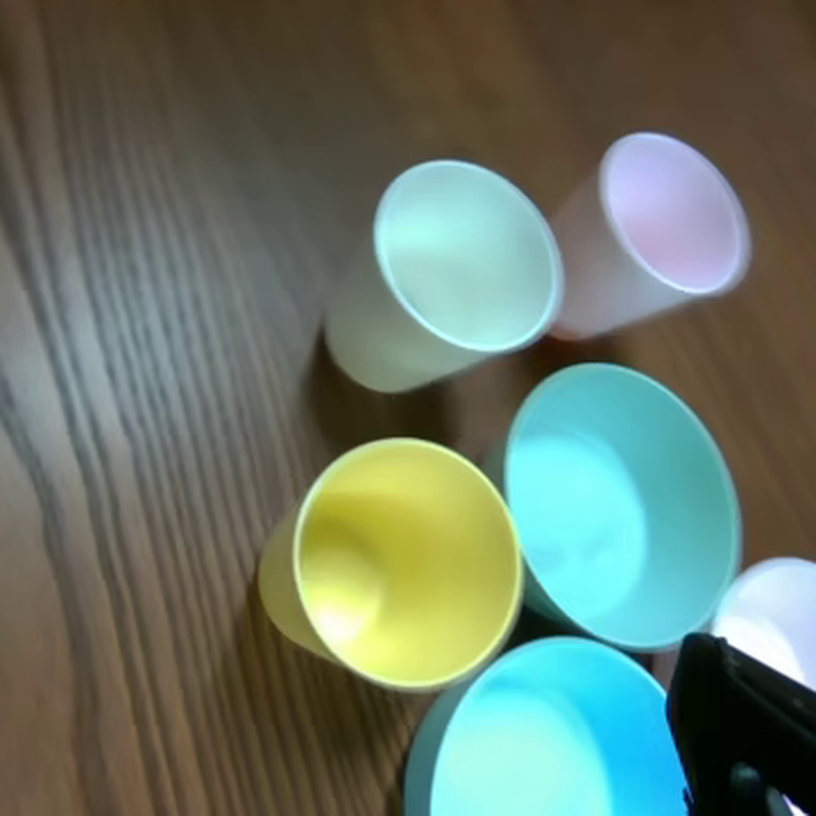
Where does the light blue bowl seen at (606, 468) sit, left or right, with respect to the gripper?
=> right
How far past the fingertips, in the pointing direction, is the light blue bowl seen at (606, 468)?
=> 0.246 m
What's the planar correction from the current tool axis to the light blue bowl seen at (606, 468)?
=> right 0.141 m and down 0.115 m
